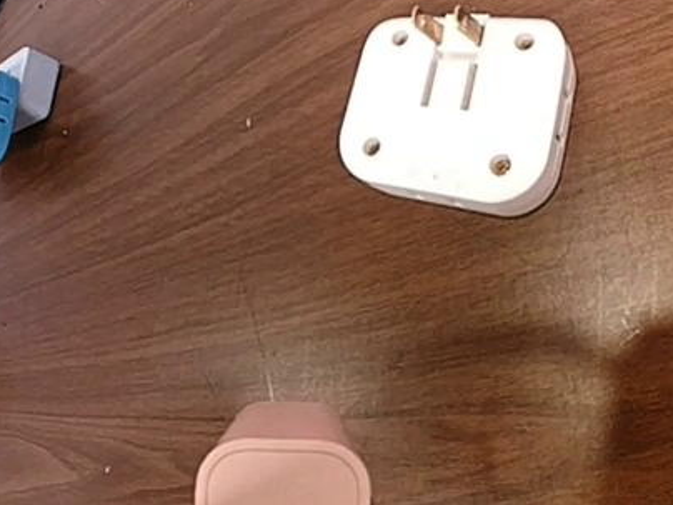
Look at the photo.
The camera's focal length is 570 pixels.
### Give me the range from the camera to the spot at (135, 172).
approximately 25.1 centimeters

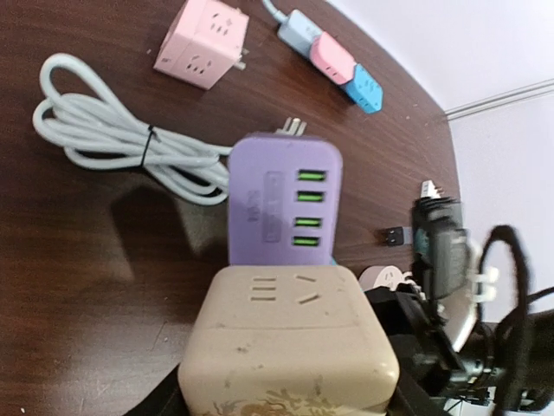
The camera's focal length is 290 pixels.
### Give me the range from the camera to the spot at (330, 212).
approximately 12.2 centimeters

